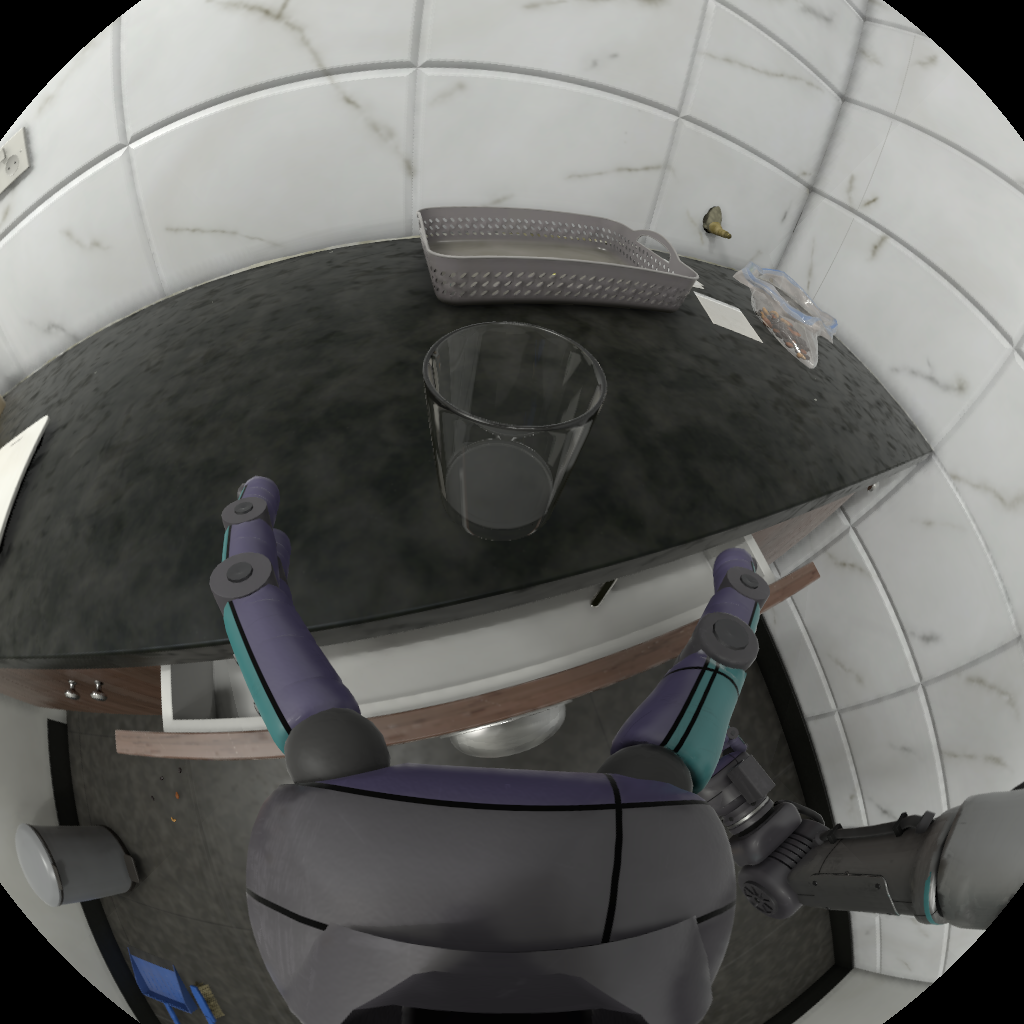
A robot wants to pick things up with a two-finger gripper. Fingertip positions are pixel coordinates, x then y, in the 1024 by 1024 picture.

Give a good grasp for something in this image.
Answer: [[418, 405], [600, 431]]

